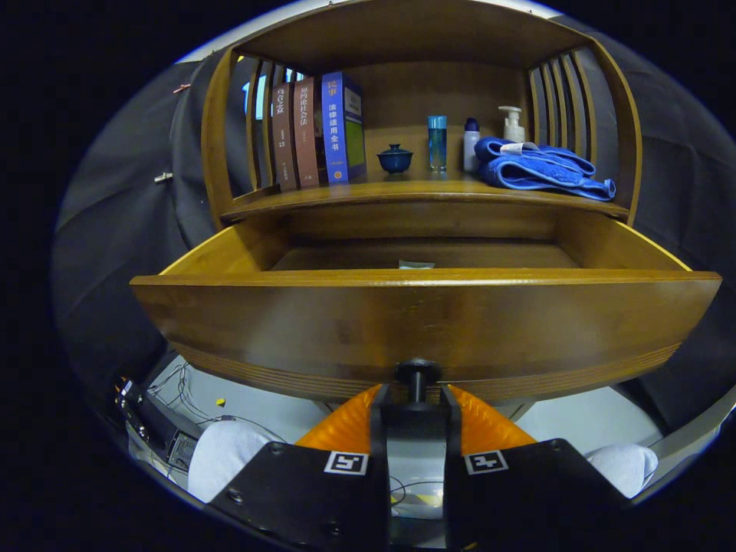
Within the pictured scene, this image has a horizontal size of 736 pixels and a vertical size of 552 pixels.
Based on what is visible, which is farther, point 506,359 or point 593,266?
point 593,266

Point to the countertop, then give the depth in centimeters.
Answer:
(380, 191), 25.9 centimeters

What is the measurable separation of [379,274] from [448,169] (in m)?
0.470

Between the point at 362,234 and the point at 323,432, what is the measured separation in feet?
1.166

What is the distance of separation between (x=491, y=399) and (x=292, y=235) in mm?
416

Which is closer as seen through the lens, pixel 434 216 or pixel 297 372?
pixel 297 372

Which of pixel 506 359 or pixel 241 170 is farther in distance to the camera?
pixel 241 170

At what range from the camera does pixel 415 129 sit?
0.471 metres

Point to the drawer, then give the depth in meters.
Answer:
(422, 321), 0.116 meters

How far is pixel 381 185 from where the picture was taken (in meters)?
0.303

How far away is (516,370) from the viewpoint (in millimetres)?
122

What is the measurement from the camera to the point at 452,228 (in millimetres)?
367

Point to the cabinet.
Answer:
(412, 46)

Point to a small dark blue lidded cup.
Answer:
[395,158]

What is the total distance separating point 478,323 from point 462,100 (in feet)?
1.914

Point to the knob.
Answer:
(417, 372)

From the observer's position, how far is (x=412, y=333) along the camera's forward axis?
0.396 feet

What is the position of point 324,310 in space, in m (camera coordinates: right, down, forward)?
(-0.022, 0.019, 0.124)

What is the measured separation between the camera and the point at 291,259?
397 millimetres

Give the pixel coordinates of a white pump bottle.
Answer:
(512, 123)

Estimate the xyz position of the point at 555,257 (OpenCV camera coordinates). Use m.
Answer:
(0.270, -0.034, 0.291)

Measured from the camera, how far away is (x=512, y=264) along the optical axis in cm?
29.0

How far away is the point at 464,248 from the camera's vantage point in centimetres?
34.5
